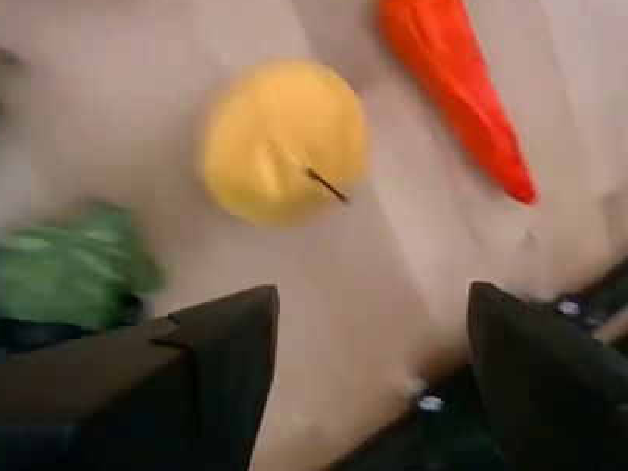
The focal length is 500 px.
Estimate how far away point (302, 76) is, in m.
0.21
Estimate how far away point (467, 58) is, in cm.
25.3
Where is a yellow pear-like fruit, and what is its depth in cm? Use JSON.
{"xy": [286, 137], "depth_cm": 19.2}
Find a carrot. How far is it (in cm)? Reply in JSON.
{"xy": [425, 24], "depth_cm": 23.8}
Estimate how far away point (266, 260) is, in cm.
28.1
